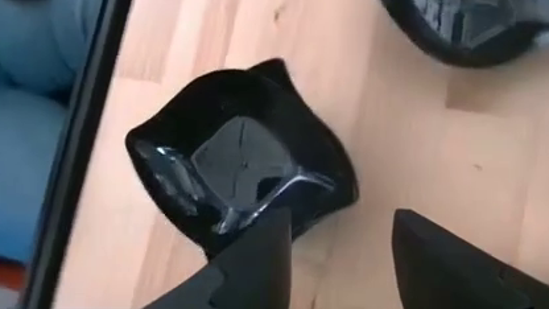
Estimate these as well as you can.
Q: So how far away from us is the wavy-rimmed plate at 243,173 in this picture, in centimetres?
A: 21.6 centimetres
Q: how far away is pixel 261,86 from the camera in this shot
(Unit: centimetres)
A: 21.1 centimetres
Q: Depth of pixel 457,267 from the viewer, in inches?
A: 2.8 inches
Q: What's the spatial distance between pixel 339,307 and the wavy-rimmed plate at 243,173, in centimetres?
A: 9.3 centimetres
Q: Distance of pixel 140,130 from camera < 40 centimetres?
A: Yes
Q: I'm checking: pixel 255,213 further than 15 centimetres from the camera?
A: Yes
